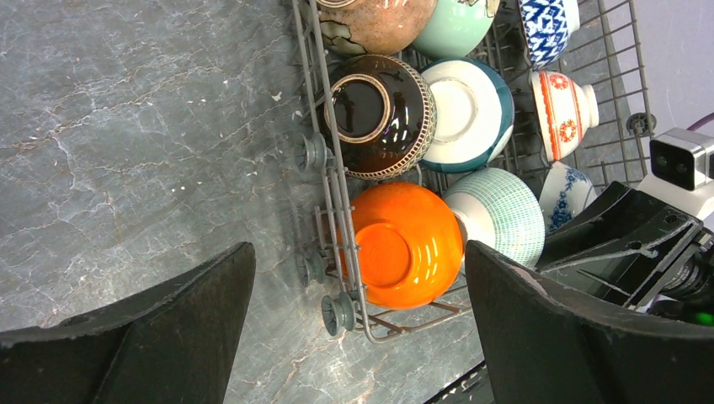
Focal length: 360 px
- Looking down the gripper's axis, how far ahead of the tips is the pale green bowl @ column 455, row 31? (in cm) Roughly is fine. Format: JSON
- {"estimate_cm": 24}
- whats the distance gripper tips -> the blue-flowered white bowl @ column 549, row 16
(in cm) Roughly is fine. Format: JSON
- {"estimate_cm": 39}
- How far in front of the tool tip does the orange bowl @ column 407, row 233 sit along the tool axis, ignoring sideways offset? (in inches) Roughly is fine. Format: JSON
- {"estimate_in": 3}
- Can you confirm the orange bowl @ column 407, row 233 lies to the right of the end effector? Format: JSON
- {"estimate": true}
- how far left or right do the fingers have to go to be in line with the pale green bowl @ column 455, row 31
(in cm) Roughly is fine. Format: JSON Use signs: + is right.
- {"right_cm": 8}
